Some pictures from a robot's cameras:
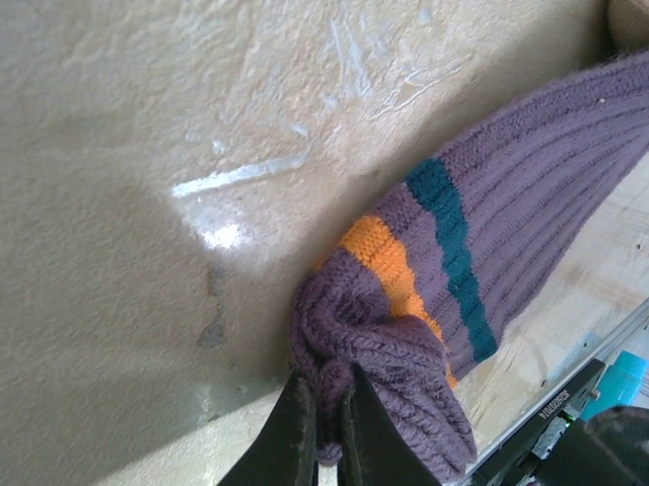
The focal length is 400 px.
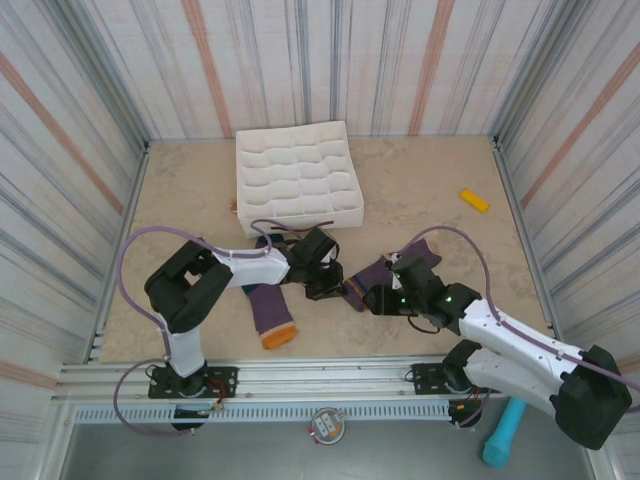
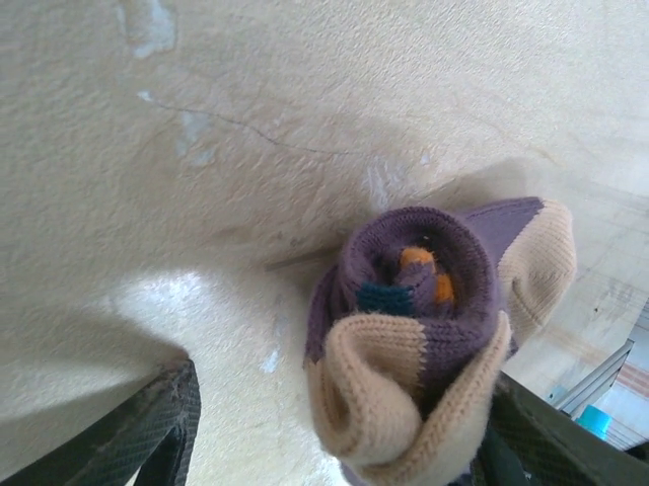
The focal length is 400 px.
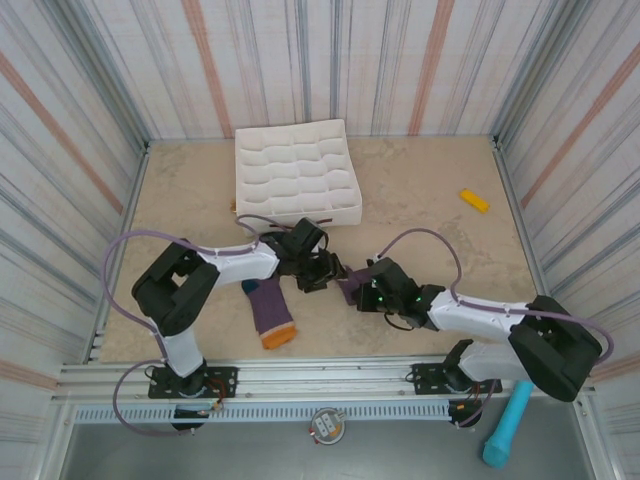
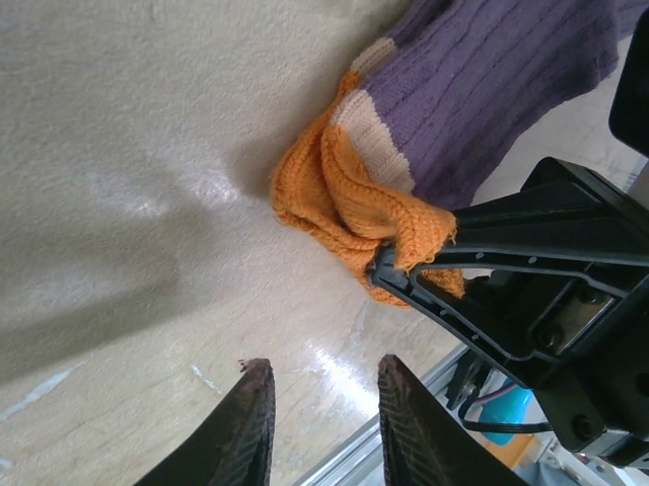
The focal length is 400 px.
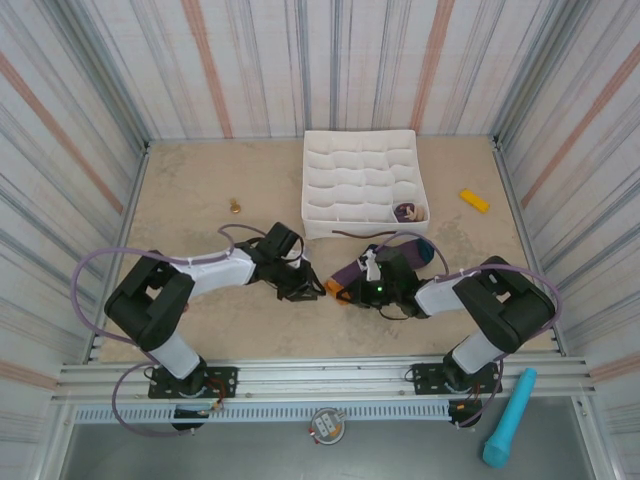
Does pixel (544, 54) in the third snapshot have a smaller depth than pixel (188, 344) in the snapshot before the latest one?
no

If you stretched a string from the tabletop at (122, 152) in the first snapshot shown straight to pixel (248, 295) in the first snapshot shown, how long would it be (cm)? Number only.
3.6

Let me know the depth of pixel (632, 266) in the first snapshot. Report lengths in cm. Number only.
30.5

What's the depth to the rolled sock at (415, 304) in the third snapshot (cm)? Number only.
8.2

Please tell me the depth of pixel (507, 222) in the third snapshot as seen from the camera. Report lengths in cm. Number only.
13.5

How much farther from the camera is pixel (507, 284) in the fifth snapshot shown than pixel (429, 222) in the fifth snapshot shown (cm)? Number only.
3.3

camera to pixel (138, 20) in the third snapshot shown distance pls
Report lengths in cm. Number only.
6.3

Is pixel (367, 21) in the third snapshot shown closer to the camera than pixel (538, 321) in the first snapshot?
yes

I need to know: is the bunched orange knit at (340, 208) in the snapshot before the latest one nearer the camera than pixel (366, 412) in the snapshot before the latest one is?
yes

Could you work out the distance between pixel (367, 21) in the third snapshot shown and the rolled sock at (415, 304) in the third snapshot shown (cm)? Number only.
6.4

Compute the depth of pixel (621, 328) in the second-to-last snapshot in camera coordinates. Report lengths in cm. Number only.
12.4

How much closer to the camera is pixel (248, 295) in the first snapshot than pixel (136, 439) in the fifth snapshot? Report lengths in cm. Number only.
3.3

